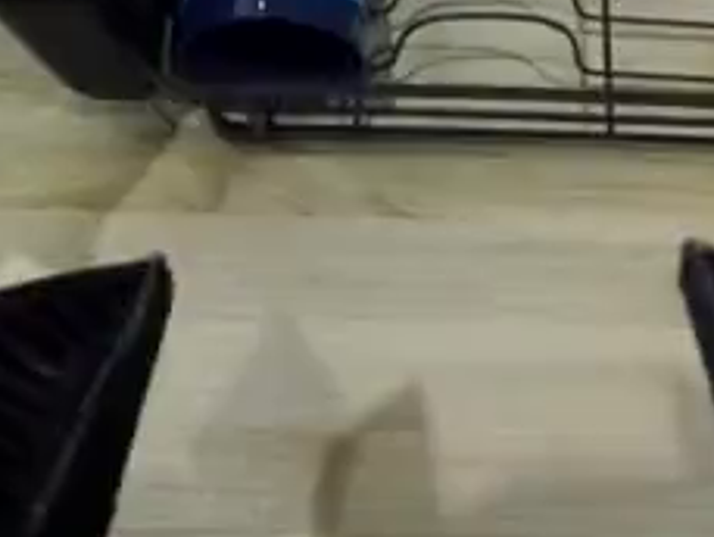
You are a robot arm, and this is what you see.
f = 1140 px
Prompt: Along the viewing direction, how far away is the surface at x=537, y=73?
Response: Depth: 0.511 m.

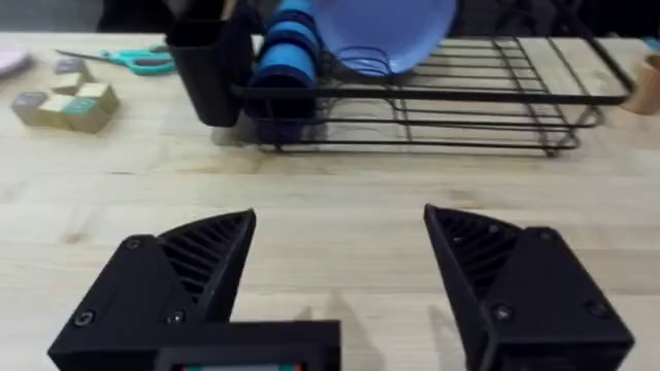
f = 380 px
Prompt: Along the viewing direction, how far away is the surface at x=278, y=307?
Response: Depth: 0.314 m.

